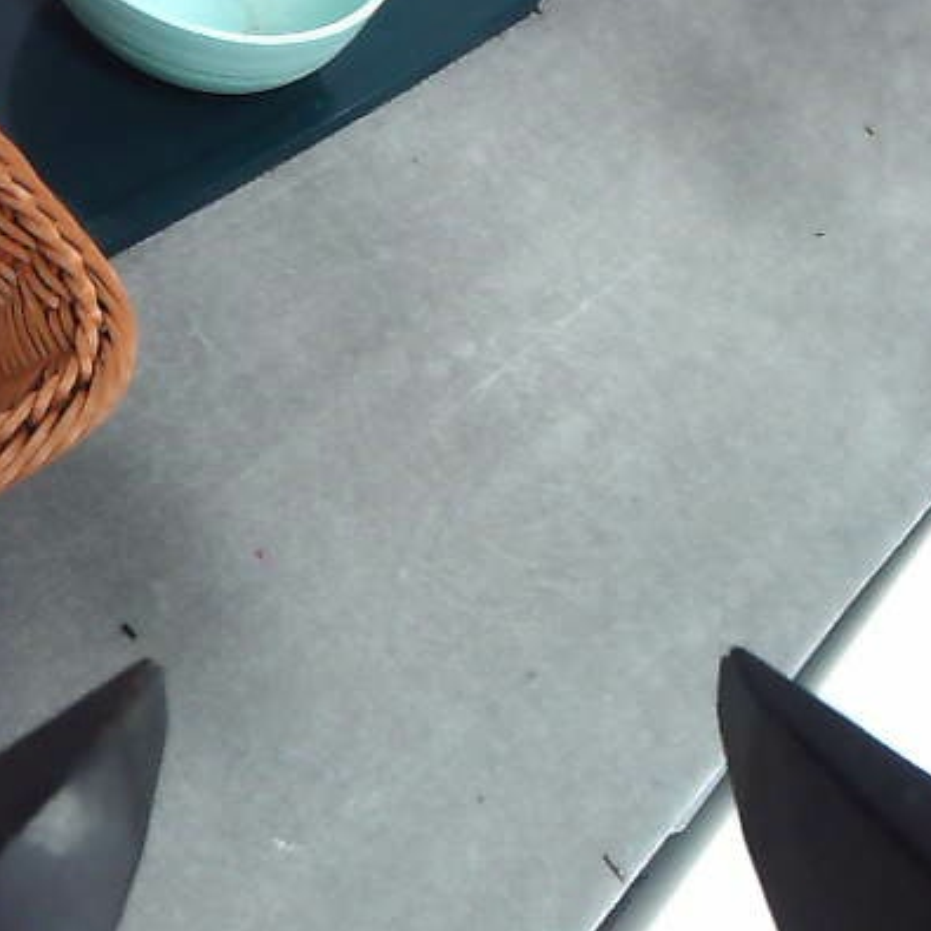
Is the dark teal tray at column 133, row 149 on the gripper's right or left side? For the dark teal tray, it's left.
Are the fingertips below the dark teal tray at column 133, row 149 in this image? Yes.
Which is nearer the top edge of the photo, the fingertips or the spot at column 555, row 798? The fingertips are closer to the top edge than the spot at column 555, row 798.
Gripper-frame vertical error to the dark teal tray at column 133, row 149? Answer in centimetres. It's 3.3 cm up.
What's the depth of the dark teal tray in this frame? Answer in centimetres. Around 35.1 cm.
